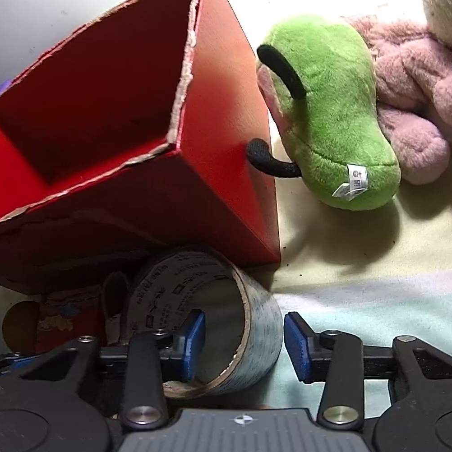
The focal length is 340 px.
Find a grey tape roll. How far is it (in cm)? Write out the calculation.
Position in the image: (185, 279)
Endpoints: (143, 269), (255, 381)
Size in pixels = sqrt((255 - 143)^2 + (381 - 269)^2) = 158 px
True size ≈ 8.8 cm
Distance = focal length * true size / size in pixels = 340 * 8.8 / 158 = 18.9 cm
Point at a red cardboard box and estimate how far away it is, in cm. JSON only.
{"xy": [108, 157], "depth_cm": 33.5}
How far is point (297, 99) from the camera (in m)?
0.166
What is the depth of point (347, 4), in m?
0.298
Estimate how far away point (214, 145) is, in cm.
14.5
